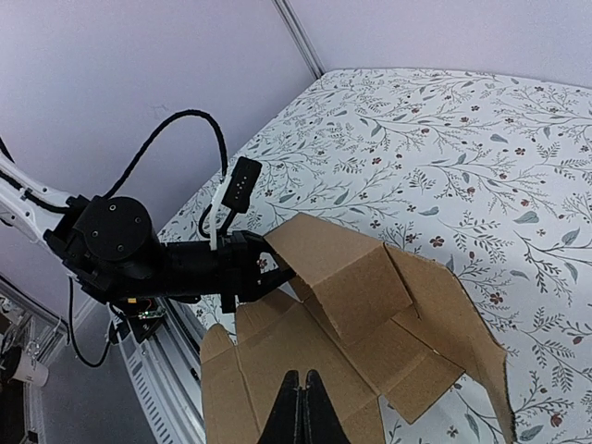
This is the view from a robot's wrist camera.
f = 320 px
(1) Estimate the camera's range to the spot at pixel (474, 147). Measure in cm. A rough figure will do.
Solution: approx. 42cm
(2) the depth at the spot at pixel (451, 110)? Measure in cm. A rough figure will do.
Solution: approx. 50cm
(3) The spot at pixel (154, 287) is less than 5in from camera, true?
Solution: no
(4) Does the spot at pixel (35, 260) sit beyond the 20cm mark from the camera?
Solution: yes
